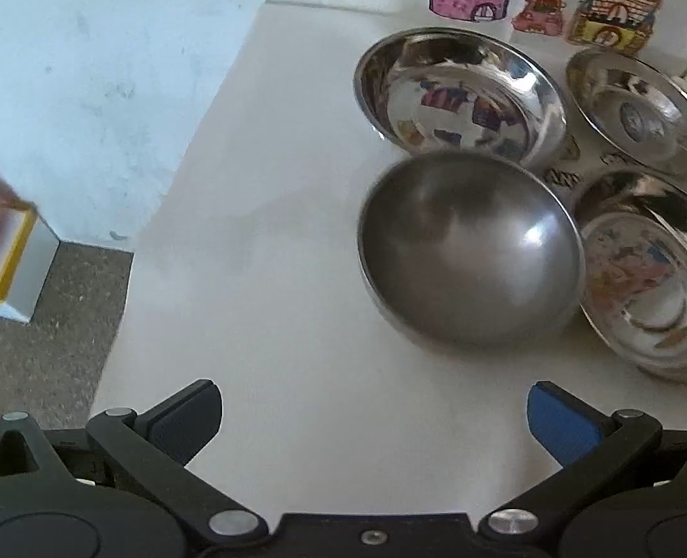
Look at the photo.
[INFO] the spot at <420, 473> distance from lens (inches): 9.4
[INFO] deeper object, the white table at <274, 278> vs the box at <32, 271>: box
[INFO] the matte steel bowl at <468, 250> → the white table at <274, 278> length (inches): 4.7
